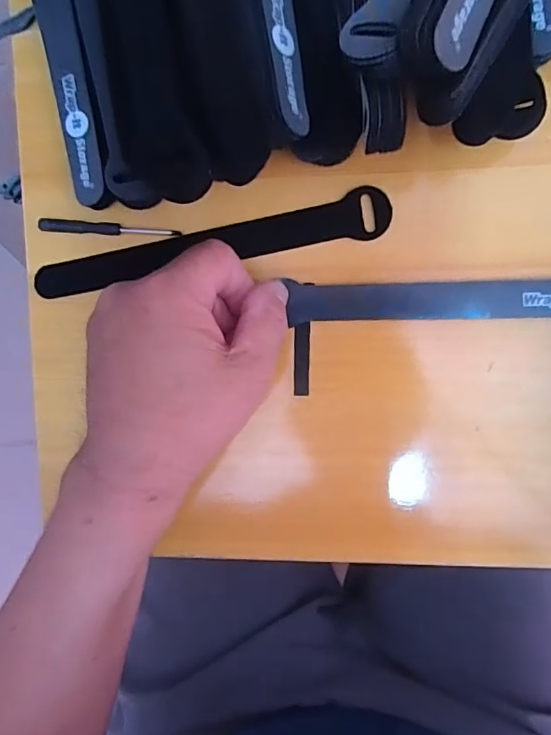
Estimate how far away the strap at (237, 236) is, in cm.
27.8
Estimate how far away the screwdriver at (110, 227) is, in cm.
27.9
